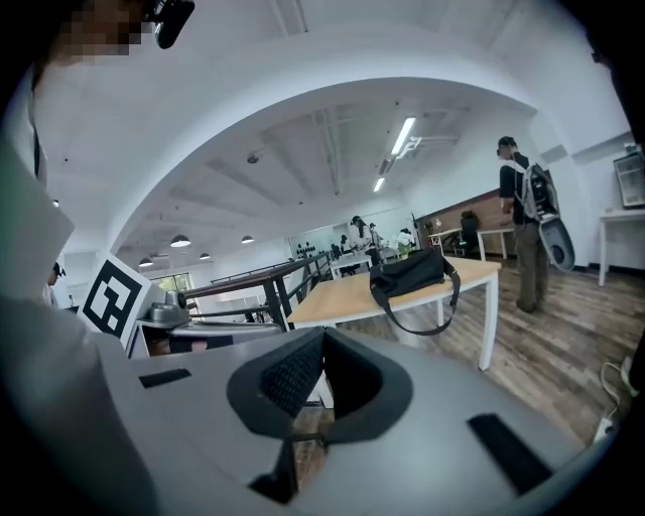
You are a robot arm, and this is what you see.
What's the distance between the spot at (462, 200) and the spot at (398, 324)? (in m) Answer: about 3.96 meters
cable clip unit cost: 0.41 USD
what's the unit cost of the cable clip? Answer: The cable clip costs 0.41 USD per unit.
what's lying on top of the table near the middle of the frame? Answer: It's a black bag with a shoulder strap.
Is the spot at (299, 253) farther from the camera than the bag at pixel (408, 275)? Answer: yes
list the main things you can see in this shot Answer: A light wood table with a black bag, a person wearing a backpack, a dark railing, a black and white marker, ceiling lights and a wood-look floor.
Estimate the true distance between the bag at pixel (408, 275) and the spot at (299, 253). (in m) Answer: about 5.06 meters
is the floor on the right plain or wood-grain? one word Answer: Wood-grain
